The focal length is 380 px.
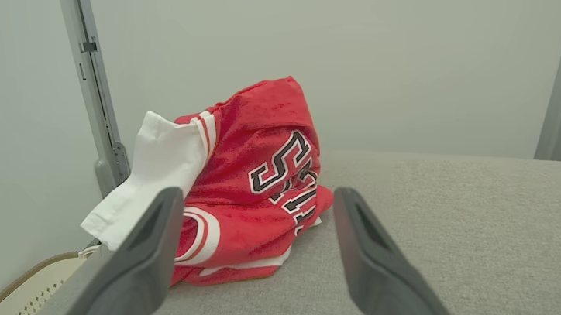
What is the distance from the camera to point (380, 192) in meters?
0.427

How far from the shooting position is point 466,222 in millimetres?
368

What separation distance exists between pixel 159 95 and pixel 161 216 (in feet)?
2.823

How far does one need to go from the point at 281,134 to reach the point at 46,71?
1.918 feet

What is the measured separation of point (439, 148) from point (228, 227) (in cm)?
65.6

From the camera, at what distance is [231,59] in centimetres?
83.0

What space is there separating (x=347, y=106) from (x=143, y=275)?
782 mm

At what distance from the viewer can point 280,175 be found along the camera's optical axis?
12.73 inches

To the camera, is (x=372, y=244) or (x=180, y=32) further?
(x=180, y=32)

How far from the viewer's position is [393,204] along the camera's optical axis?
15.75 inches

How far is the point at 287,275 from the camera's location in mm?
309

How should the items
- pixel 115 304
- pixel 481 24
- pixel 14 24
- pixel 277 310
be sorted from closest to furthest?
pixel 115 304
pixel 277 310
pixel 14 24
pixel 481 24

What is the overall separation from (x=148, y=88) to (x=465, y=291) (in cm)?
79.8

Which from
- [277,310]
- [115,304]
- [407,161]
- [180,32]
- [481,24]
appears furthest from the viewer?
[180,32]

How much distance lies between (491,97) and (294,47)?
0.395 meters

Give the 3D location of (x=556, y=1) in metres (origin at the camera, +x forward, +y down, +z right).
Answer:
(0.698, -0.268, 0.473)

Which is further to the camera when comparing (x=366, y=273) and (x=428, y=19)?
(x=428, y=19)

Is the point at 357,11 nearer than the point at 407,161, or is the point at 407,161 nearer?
the point at 407,161

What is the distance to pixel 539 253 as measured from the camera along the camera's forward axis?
1.069 feet

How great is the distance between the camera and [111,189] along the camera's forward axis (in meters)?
0.854

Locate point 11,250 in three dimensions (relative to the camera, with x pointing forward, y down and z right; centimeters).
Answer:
(60.6, 16.3, -47.4)

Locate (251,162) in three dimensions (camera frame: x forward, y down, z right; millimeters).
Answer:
(322, 4, -25)

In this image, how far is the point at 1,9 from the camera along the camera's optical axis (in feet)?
1.880
